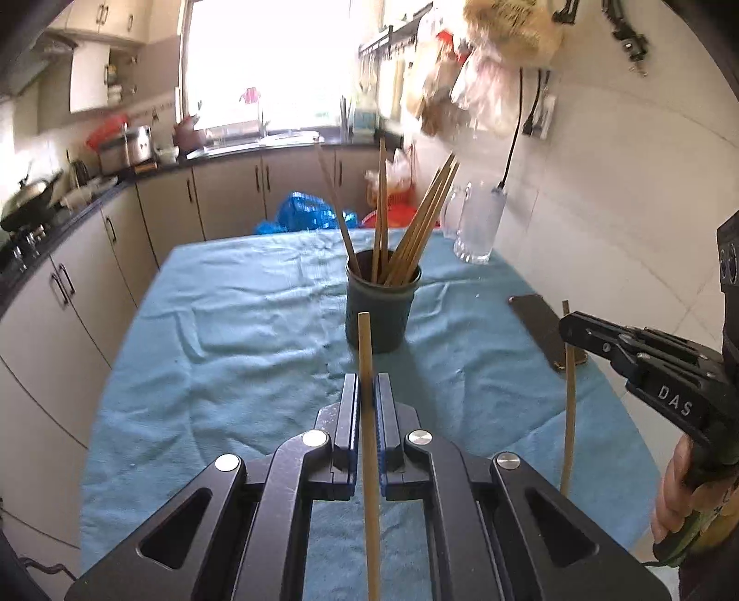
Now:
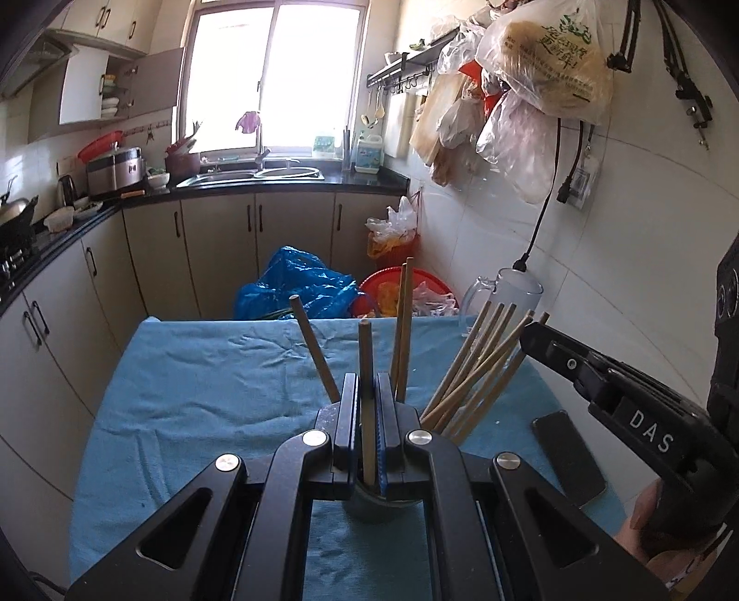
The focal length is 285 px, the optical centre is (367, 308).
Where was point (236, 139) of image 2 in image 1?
[238, 113]
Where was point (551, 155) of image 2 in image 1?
[515, 99]
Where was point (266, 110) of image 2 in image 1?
[265, 85]
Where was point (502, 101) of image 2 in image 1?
[470, 58]
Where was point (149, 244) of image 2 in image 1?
[163, 212]
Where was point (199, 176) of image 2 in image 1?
[206, 147]
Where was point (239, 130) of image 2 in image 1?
[242, 101]
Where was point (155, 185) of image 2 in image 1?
[165, 159]
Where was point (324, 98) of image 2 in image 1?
[319, 70]
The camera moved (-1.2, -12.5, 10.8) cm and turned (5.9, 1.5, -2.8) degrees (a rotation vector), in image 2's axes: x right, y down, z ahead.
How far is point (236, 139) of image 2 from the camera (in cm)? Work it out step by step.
Same point in image 1: (238, 113)
Lens distortion: too large to triangulate
Depth by eye ≈ 143.3 cm
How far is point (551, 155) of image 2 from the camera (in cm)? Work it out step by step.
Same point in image 1: (515, 99)
Lens distortion: too large to triangulate
Depth by eye ≈ 45.2 cm
